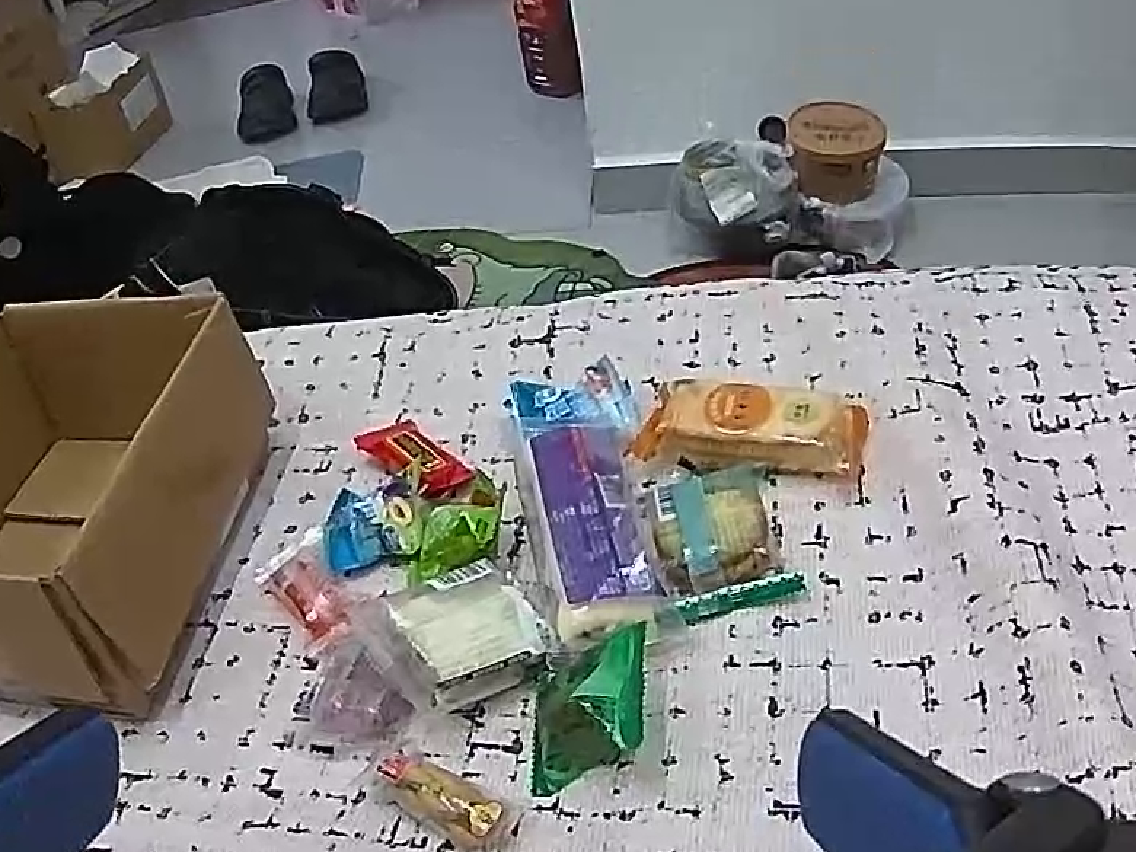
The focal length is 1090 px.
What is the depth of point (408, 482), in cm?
52.2
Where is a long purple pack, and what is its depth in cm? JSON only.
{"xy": [578, 514], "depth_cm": 46.3}
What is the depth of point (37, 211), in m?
1.594
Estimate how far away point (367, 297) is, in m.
1.332
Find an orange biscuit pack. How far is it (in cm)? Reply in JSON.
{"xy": [752, 427], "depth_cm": 48.0}
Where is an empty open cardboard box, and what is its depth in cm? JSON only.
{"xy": [54, 498], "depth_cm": 60.1}
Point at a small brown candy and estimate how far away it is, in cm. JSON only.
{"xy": [449, 798], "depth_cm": 38.7}
